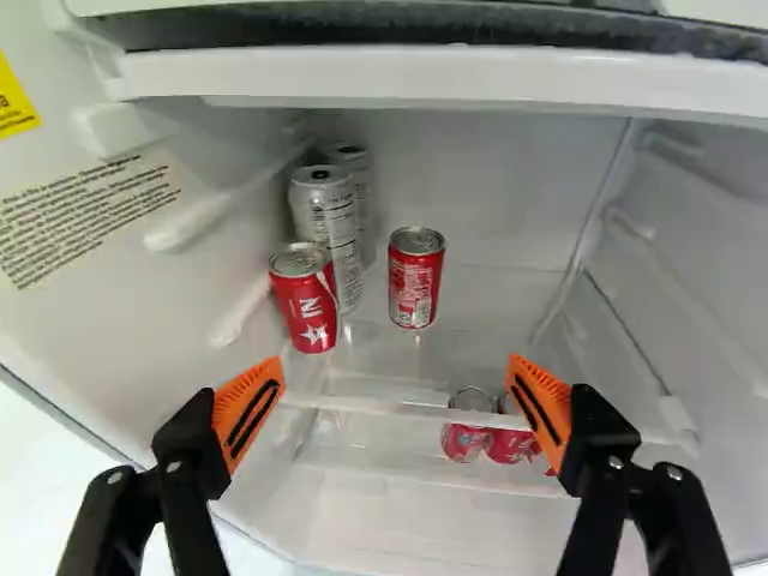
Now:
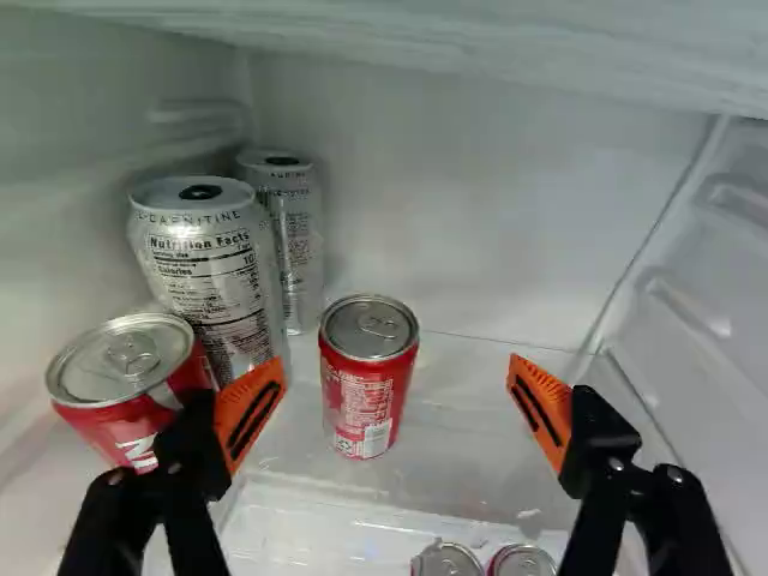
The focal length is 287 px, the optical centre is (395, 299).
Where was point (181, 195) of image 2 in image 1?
[313, 176]
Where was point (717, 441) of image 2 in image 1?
[644, 306]
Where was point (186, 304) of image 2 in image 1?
[322, 235]
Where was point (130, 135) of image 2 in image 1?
[279, 144]
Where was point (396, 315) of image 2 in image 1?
[430, 235]
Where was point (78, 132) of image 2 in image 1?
[265, 146]
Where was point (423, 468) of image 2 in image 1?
[452, 367]
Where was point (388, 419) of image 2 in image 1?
[429, 297]
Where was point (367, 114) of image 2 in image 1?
[400, 112]
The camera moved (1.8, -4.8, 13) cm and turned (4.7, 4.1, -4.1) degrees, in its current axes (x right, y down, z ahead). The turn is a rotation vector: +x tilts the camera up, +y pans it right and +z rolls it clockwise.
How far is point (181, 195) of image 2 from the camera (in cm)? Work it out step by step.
Same point in image 1: (313, 176)
Lens distortion: small
With the camera's turn undone = (313, 176) rotated by (-4.7, -4.1, 4.1) degrees = (302, 194)
Disparity in x = 302 − 181 = 121 px
Pixels from centre = 302 − 395 = -93 px
Depth = (focal length × move right − pixels from centre × move ahead) / disparity = (287 × 1.8 − (-93) × 13) / 121 = (516.6 − (-1209)) / 121 = 1725.6 / 121 = 14.3 cm
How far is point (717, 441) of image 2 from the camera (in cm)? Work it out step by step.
Same point in image 1: (644, 306)
Lens distortion: too large to triangulate
Depth ≈ 19.4 cm
